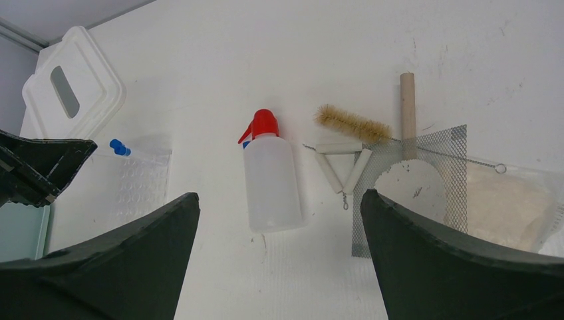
From the fingertips, the distance to the bottle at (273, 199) comes to 165 mm.
The brush lies to the gripper's right.
Measured from the camera, the wooden handle at (408, 77) is 305 mm away.
To reach the wooden handle at (408, 77), the hand has to go right.
Depth-wise, along the approach, the brush lies in front of the fingers by 178 mm.
